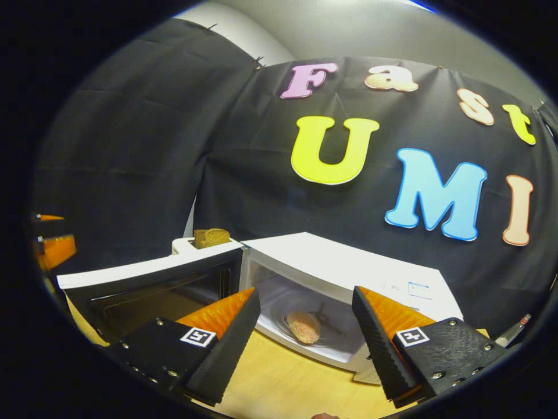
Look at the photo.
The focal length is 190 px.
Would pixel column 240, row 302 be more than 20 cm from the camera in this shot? Nope
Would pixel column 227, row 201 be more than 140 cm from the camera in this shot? Nope
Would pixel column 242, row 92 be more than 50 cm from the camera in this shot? Yep
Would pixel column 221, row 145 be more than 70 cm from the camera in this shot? Yep
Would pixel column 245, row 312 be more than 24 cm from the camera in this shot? Nope
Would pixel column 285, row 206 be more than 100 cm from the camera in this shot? Nope
